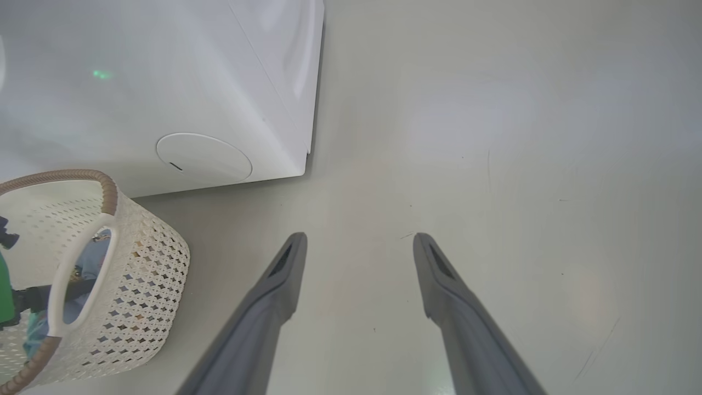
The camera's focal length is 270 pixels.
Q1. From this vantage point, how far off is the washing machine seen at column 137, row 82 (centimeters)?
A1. I'd estimate 21.3 cm.

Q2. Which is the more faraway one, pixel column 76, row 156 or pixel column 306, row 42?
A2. The more distant is pixel column 306, row 42.

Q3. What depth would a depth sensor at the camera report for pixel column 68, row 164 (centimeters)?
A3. Somewhere near 32.4 cm.

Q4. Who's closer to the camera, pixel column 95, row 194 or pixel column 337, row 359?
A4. Pixel column 337, row 359, I think.

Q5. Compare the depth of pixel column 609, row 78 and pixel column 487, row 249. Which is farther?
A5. The more distant is pixel column 609, row 78.

